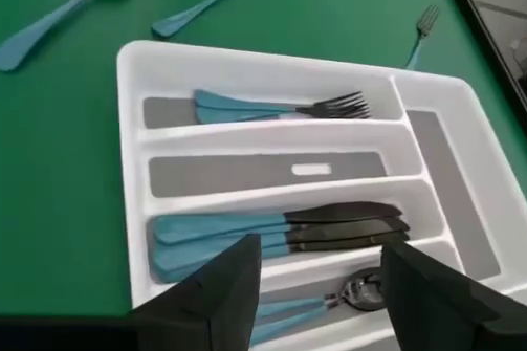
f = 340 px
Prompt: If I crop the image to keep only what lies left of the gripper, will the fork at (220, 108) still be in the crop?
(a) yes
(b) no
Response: a

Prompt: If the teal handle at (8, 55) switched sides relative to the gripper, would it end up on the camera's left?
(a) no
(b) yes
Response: a

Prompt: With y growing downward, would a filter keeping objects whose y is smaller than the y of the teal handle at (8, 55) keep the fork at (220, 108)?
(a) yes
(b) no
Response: b

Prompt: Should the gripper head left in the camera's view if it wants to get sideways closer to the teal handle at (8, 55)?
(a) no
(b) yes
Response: b

